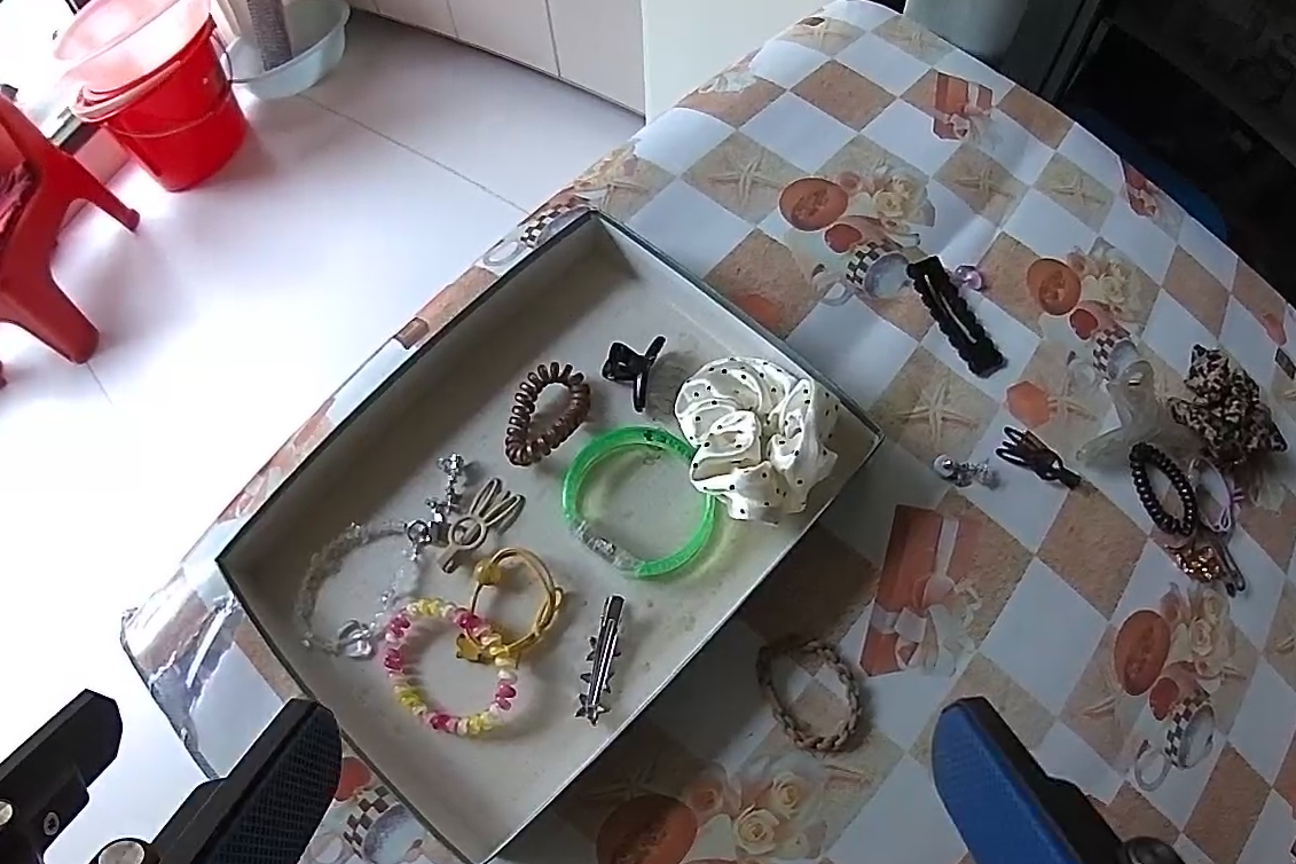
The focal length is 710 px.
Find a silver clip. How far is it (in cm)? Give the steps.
Position in the image: (603, 659)
Edges: (589, 722), (612, 595)
Apparent size = √((612 - 589)² + (722 - 595)²) = 129 px
Actual size ≈ 6.3 cm
Depth = focal length × actual size / apparent size = 710 × 6.3 / 129 = 34.7 cm
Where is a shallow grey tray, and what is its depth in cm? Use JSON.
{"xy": [414, 390], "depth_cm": 37.3}
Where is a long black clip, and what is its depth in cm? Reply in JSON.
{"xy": [955, 321], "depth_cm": 39.6}
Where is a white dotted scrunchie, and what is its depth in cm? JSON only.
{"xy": [758, 436], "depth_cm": 33.7}
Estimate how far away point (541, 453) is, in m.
0.35
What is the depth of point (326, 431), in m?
0.39
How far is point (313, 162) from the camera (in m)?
1.20
